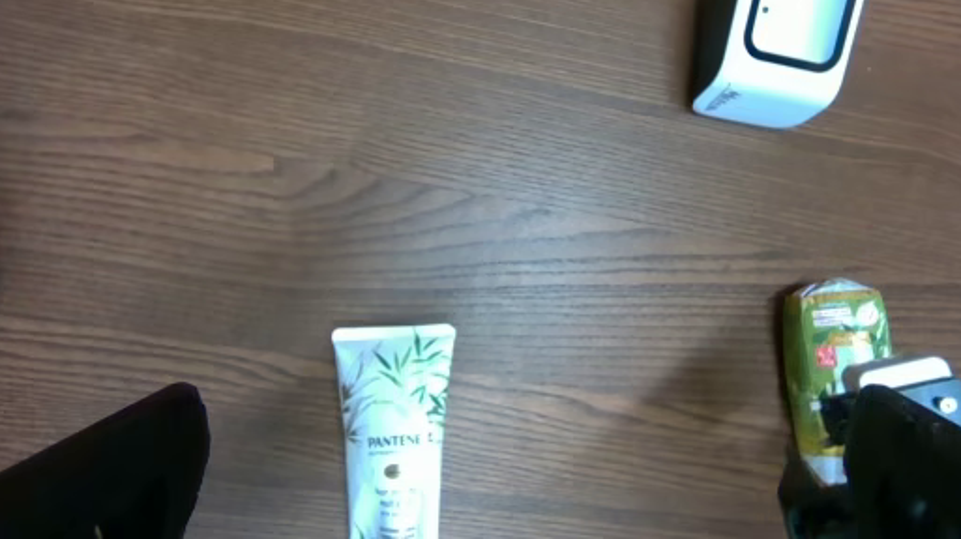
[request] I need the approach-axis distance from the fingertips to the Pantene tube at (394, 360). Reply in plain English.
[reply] Depth-wise, along the approach, the Pantene tube lies in front of the fingers by 23.0 centimeters.
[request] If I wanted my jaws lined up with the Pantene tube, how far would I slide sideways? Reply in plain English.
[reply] In the left-right direction, the Pantene tube is displaced from the claw by 7.8 centimeters to the left.
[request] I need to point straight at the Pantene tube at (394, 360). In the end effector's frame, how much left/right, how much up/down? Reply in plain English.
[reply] The alignment correction needed for the Pantene tube at (394, 360) in the gripper's own frame is 7.8 centimeters to the left and 18.5 centimeters down.
